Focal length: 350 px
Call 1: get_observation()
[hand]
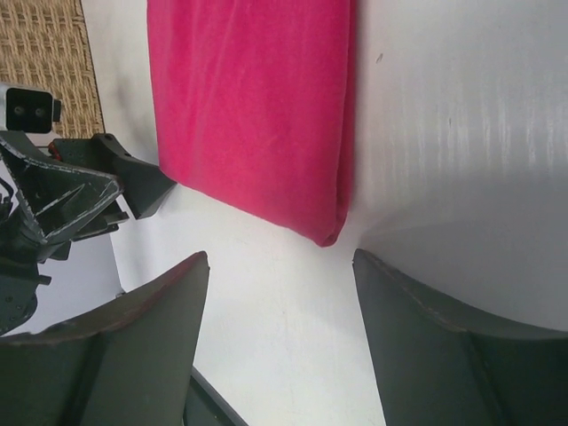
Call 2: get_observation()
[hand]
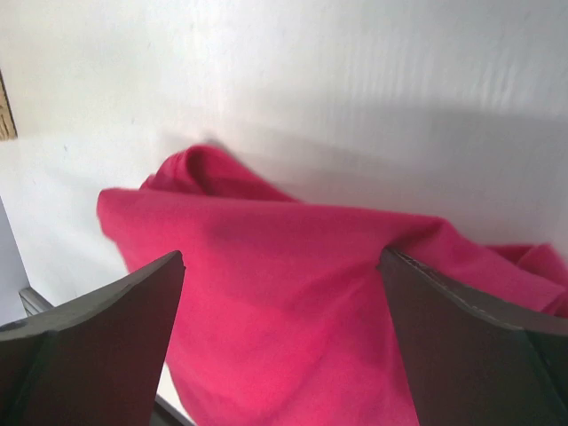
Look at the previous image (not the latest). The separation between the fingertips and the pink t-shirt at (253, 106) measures 7 centimetres.
